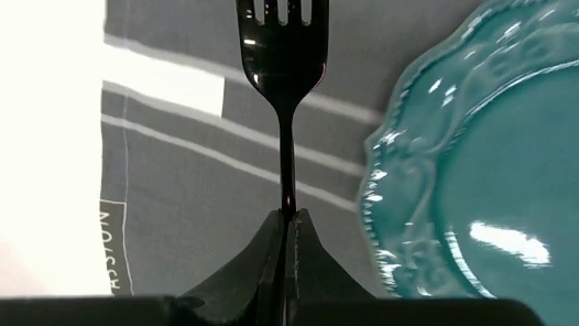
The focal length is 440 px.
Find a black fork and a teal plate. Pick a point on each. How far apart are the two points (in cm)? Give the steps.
Black fork: at (285, 54), depth ≈ 11.8 cm
Teal plate: at (510, 180), depth ≈ 20.4 cm
Difference across the image ≈ 10.8 cm
Depth difference = 20.4 − 11.8 = 8.6 cm
Distance = √(difference across the image² + depth difference²) = √(10.8² + 8.6²) = 13.8 cm
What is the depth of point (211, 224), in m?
0.29
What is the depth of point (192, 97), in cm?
26.0
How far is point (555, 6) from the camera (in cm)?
17.1
